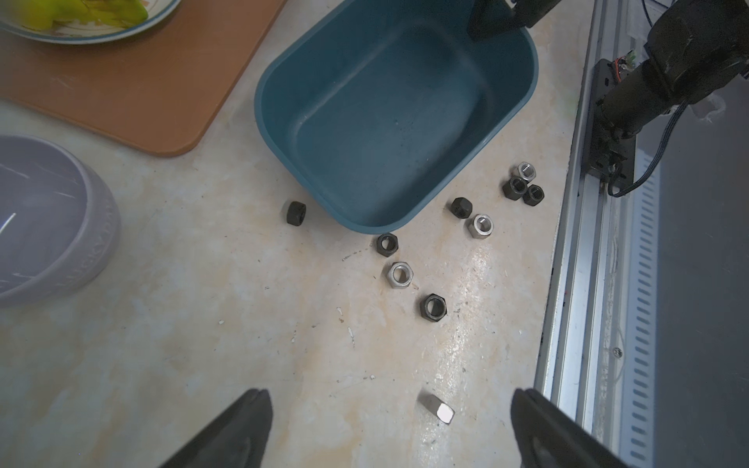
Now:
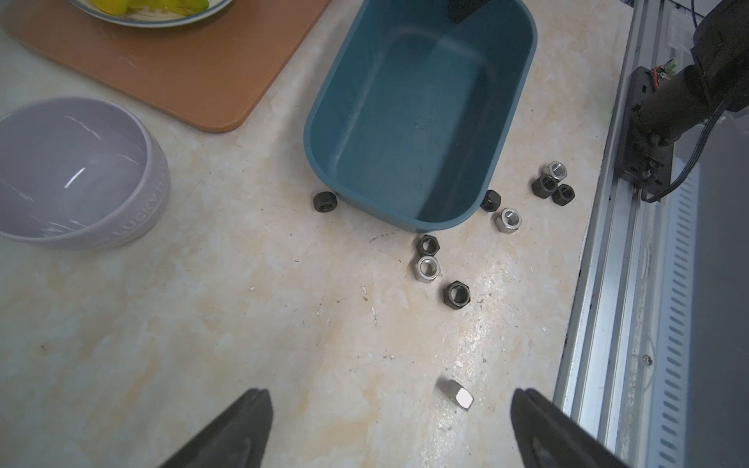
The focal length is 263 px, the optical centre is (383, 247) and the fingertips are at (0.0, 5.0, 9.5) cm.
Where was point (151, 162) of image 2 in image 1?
[92, 201]
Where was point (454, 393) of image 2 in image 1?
[435, 408]
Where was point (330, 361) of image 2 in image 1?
[309, 389]
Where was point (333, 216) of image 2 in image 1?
[303, 237]
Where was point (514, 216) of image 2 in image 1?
[487, 222]
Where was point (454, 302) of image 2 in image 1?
[431, 315]
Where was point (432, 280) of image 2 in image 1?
[406, 288]
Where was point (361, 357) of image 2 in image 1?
[341, 381]
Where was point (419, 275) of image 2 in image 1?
[393, 284]
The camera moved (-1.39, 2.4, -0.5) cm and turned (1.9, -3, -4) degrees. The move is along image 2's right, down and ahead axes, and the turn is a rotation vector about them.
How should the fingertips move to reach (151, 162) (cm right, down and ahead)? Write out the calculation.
Same point in image 1: (92, 201)
Lens distortion: small, but non-square pixels can throw off triangulation
Estimated depth ≈ 19.7 cm
Right of the camera ≈ -17.5 cm
Down from the camera ≈ -6.1 cm
From the fingertips = (right, down, depth) - fingertips = (-17.5, -6.1, 19.7) - (0.0, 5.0, 9.5) = (-17.5, -11.1, 10.2) cm
Is that point where the fingertips would close? no
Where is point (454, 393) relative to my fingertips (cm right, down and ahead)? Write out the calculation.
Same point in image 1: (435, 408)
Lens distortion: small
Without the rotation = (435, 408) rotated by (-1.9, 3, 4) degrees = (439, 426)
Shift in y = 426 - 393 = 33 px
Pixels from centre = 426 - 247 = 179 px
Depth = (focal length × move down - pixels from centre × move ahead) / shift = (263 × 2.4 - 179 × (-0.5)) / 33 = (631.2 - (-89.5)) / 33 = 720.7 / 33 = 21.8 cm
Right of the camera ≈ 5.9 cm
Down from the camera ≈ 11.3 cm
From the fingertips = (right, down, depth) - fingertips = (5.9, 11.3, 21.8) - (0.0, 5.0, 9.5) = (5.9, 6.3, 12.3) cm
Is that point where the fingertips would close? no
